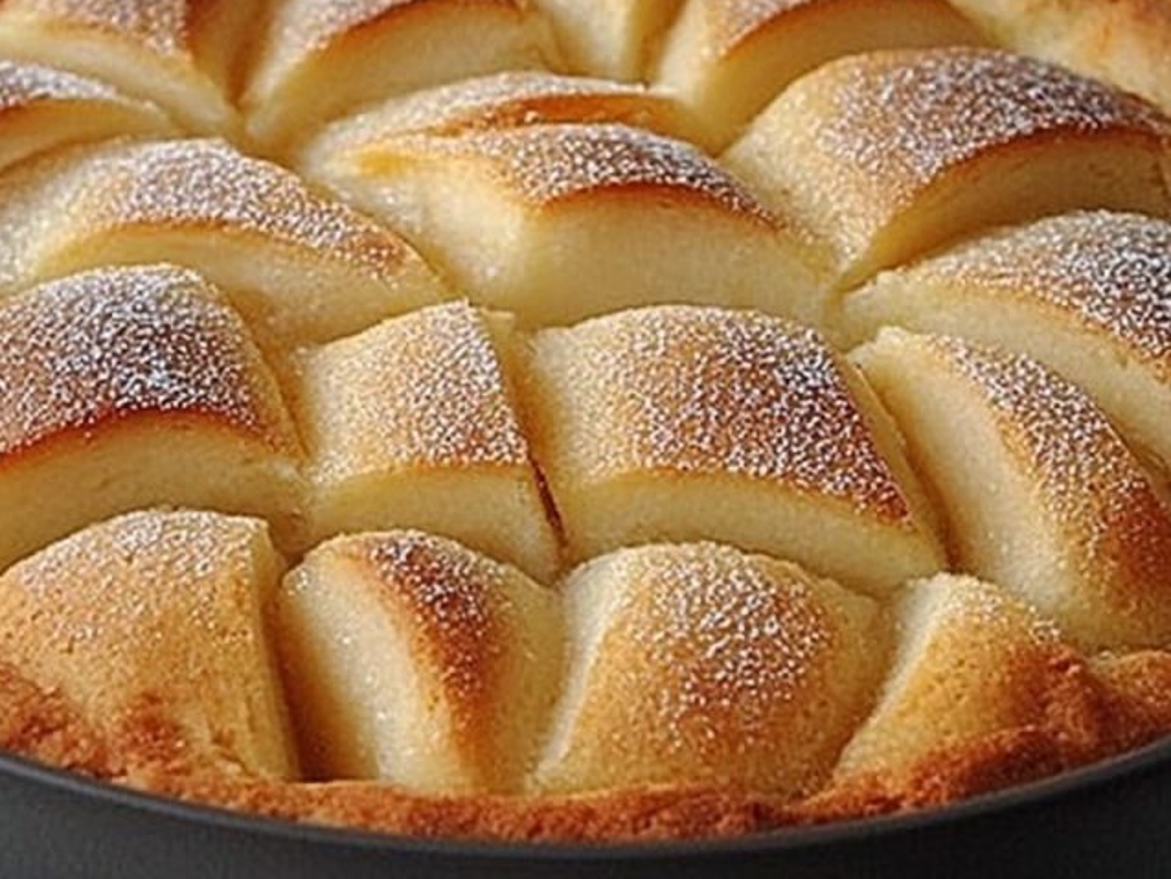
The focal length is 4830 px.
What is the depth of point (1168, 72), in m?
0.782
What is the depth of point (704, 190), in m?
0.717
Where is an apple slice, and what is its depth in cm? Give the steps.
Location: (581, 221)
Endpoints: (317, 170), (820, 265)
Apparent size = √((820 − 317)² + (265 − 170)²) = 512 px
True size ≈ 7.6 cm
Distance = focal length × true size / apparent size = 4830 × 7.6 / 512 = 71.7 cm
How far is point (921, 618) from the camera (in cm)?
65.1
